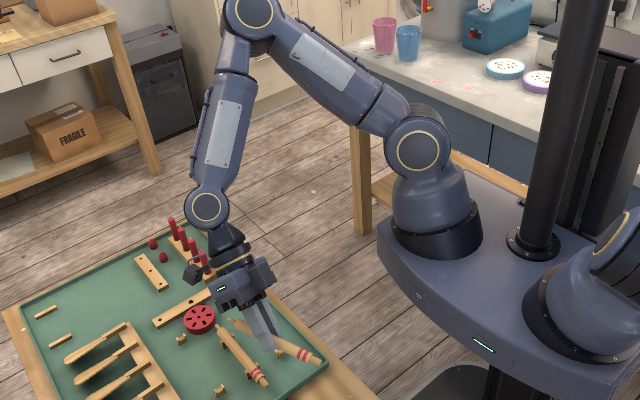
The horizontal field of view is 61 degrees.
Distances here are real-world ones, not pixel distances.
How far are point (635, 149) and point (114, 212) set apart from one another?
2392 mm

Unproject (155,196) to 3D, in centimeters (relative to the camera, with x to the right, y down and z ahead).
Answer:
(-84.2, -1.8, 278.2)

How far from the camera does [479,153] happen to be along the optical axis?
1604mm

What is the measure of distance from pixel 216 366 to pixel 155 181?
2120 millimetres

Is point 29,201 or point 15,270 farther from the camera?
point 29,201

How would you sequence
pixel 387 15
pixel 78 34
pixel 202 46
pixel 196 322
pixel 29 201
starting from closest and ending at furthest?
pixel 196 322 → pixel 78 34 → pixel 29 201 → pixel 202 46 → pixel 387 15

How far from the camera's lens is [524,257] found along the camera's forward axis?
922 mm

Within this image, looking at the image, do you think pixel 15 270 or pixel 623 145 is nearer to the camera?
pixel 623 145

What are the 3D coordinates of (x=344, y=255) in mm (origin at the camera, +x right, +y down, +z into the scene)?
(106, 239, 2342)

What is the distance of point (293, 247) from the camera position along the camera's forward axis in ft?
7.89

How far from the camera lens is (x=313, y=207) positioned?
261.7cm

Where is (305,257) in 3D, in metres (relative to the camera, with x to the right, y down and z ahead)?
(-0.063, 0.249, 2.351)

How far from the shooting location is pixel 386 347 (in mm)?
1957

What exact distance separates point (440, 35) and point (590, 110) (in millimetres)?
1100

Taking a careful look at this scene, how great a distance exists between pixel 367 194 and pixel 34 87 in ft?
6.40

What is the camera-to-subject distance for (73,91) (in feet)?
10.11

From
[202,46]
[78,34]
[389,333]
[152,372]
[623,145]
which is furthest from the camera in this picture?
[202,46]

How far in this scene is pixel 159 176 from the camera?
2.92 metres

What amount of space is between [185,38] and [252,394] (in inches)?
109.20

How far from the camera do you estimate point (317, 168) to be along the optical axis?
9.409ft

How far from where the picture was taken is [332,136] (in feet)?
10.19

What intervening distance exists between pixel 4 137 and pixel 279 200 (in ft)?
5.20

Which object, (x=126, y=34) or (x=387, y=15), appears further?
(x=387, y=15)
